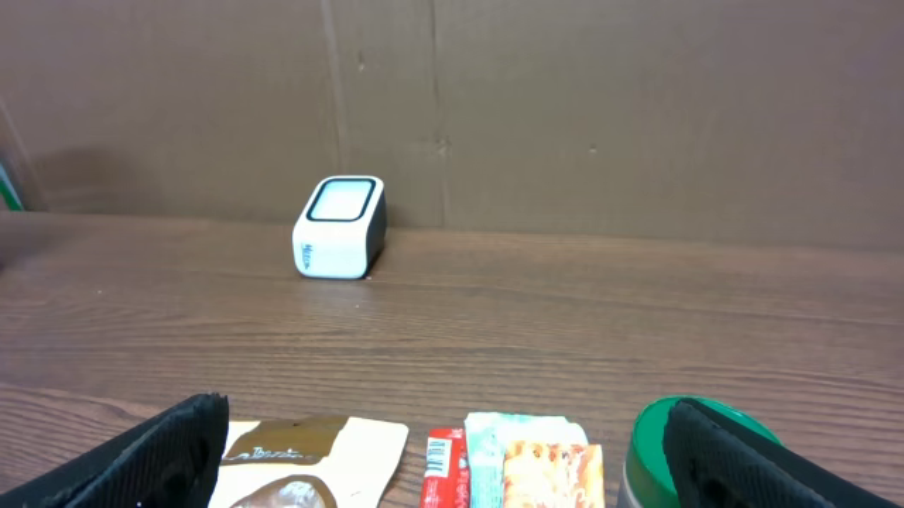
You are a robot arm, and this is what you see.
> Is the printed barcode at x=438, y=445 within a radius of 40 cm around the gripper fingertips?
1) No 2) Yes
2
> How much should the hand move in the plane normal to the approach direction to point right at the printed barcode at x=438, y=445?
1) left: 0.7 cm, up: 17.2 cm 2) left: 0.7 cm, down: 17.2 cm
2
